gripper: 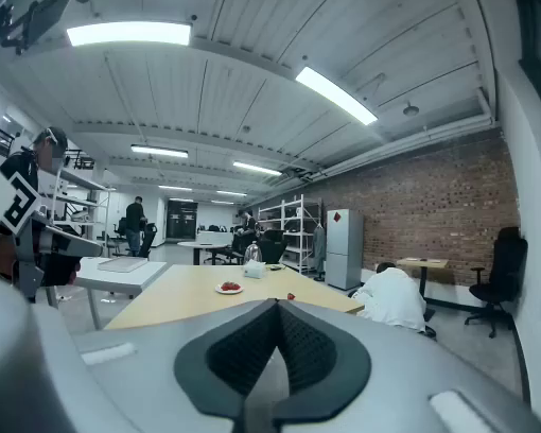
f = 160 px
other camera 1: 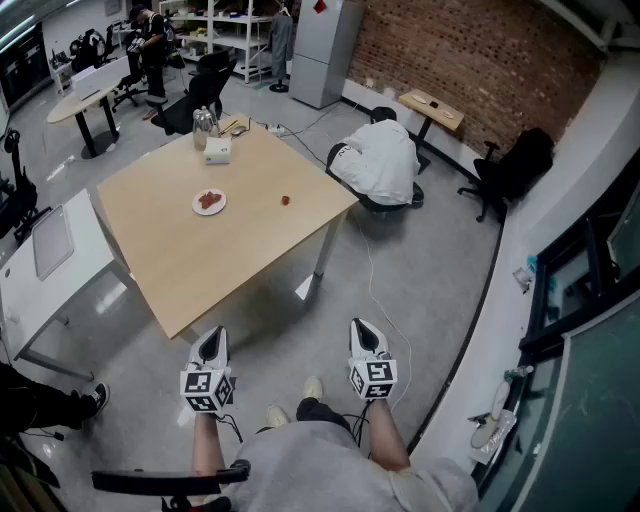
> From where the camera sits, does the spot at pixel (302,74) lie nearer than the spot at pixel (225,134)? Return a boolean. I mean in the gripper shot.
true
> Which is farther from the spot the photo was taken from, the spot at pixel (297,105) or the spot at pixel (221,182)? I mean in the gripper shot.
The farther one is the spot at pixel (221,182).
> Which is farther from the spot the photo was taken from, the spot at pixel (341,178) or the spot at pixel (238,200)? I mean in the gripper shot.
It would be the spot at pixel (238,200).
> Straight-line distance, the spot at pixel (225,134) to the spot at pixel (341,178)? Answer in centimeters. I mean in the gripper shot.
I get 269 cm.
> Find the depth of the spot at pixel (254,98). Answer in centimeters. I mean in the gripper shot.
About 195 cm from the camera.
